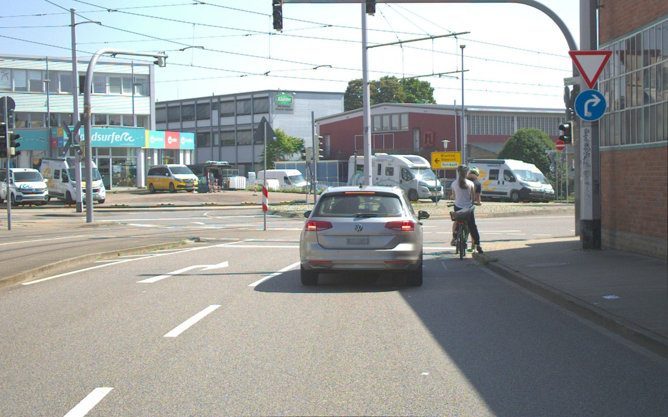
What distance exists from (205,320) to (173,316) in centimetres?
53

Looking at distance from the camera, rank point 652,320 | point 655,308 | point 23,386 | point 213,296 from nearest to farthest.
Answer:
1. point 23,386
2. point 652,320
3. point 655,308
4. point 213,296

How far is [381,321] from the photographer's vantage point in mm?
13136

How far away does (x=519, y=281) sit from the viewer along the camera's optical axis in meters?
18.5

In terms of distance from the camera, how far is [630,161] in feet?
72.0

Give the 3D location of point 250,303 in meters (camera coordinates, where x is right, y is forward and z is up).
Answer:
(-1.03, 15.06, -1.25)

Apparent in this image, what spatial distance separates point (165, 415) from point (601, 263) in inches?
513

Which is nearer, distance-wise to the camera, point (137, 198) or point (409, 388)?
point (409, 388)

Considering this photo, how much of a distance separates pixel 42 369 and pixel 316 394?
8.35 feet

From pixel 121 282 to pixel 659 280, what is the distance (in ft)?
26.0

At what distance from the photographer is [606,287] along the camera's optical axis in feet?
51.8

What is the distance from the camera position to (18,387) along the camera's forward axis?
8.92 metres

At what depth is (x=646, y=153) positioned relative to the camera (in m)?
20.8

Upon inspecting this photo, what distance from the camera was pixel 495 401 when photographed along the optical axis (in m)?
8.41

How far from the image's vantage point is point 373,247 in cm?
1675

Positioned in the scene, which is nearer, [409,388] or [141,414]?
[141,414]

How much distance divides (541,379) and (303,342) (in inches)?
110

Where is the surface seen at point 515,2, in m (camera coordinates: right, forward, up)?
(4.81, 31.16, 5.23)

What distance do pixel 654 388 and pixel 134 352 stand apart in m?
4.60

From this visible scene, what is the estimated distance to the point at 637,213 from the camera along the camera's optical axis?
21808mm

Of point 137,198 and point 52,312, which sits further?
point 137,198

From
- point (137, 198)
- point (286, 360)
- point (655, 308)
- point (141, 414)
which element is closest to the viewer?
point (141, 414)

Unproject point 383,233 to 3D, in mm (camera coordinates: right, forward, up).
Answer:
(723, 16695, -407)
